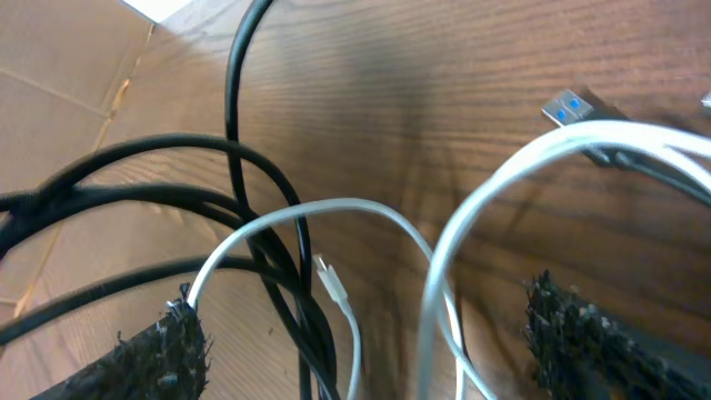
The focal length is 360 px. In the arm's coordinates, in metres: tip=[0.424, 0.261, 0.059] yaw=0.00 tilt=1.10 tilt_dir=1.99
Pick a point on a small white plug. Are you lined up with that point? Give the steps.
Small white plug: at (330, 279)
Spot straight below the gripper: (453, 354)
Gap right in the image ≈ -0.062 m
Gap up in the image ≈ 0.040 m
Image right, in the arm's axes = (cos(yaw), sin(yaw)) = (cos(0.00), sin(0.00)) = (1.000, 0.000)
Image up, in the arm's axes = (-sin(yaw), cos(yaw)) = (0.000, 1.000)
Move = gap right · image right + gap up · image up = -0.062 · (1.000, 0.000) + 0.040 · (0.000, 1.000) = (-0.062, 0.040) m
Goal = tip + move = (0.424, 0.261) + (-0.062, 0.040) = (0.362, 0.301) m
Length of the move = √((-0.062)² + 0.040²) = 0.074 m
Lined up (within 0.02 m)? 0.074 ≥ 0.02, so no
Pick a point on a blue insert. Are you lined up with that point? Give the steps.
Blue insert: at (573, 105)
Spot straight below the gripper: (453, 354)
Gap right in the image ≈ 0.065 m
Gap up in the image ≈ 0.082 m
Image right, in the arm's axes = (cos(yaw), sin(yaw)) = (cos(0.00), sin(0.00)) = (1.000, 0.000)
Image up, in the arm's axes = (-sin(yaw), cos(yaw)) = (0.000, 1.000)
Move = gap right · image right + gap up · image up = 0.065 · (1.000, 0.000) + 0.082 · (0.000, 1.000) = (0.065, 0.082) m
Goal = tip + move = (0.424, 0.261) + (0.065, 0.082) = (0.489, 0.343) m
Length of the move = √(0.065² + 0.082²) = 0.105 m
Lined up (within 0.02 m)? 0.105 ≥ 0.02, so no
